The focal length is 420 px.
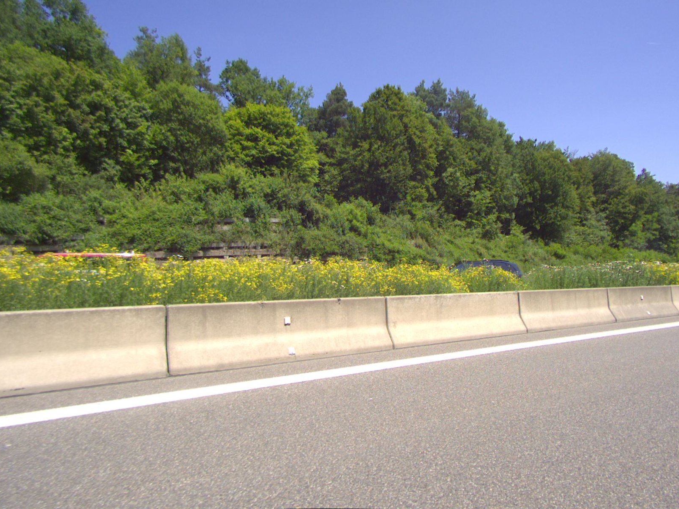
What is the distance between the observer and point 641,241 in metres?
72.9

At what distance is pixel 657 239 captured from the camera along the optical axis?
249ft

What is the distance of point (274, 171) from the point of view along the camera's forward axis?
33213 mm

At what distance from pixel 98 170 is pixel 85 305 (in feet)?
98.0

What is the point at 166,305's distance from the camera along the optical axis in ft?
17.4

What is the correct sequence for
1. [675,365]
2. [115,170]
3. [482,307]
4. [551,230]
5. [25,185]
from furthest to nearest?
[551,230] → [115,170] → [25,185] → [482,307] → [675,365]

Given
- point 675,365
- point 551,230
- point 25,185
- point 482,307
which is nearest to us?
point 675,365

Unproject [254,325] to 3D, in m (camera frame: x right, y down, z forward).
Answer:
(-1.19, 0.97, 5.83)

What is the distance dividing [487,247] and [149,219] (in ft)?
114

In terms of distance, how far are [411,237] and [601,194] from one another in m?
54.5

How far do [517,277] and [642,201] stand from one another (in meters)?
75.2

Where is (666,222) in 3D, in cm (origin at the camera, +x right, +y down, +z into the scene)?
(5607, -527, 7287)

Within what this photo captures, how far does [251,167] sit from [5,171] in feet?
56.3

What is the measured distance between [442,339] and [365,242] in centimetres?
2771

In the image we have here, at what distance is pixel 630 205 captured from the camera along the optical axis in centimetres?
7337

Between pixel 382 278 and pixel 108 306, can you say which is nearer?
pixel 108 306

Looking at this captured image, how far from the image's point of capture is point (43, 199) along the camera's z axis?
23400mm

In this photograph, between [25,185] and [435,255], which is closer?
[25,185]

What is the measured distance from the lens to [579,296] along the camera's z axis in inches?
400

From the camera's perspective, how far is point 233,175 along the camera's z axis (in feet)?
99.9

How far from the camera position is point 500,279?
31.9 feet

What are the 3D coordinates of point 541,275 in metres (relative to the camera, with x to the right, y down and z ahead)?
(5.45, 0.56, 11.38)

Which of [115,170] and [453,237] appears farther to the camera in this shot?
[453,237]
